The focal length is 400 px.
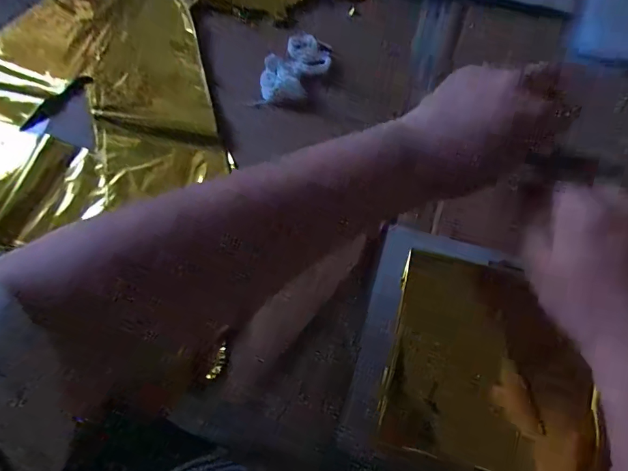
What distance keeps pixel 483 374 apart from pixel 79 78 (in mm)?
441

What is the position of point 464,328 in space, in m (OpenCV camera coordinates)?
(0.114, 0.070, 0.285)

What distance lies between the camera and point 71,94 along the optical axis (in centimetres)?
39.3

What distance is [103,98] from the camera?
1.272 ft

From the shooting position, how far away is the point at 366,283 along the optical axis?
1.015 ft

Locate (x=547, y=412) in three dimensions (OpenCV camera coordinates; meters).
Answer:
(0.157, 0.118, 0.249)

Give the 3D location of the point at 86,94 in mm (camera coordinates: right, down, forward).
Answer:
(-204, -129, 390)

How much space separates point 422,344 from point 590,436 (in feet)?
0.384

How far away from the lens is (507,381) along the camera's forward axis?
10.47 inches

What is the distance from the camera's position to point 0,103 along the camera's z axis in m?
0.412

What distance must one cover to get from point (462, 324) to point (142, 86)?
383 millimetres

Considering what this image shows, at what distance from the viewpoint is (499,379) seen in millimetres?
269

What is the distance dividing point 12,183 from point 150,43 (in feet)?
0.606

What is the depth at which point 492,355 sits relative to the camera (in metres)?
0.274

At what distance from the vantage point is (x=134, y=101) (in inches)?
16.48

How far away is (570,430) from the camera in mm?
237
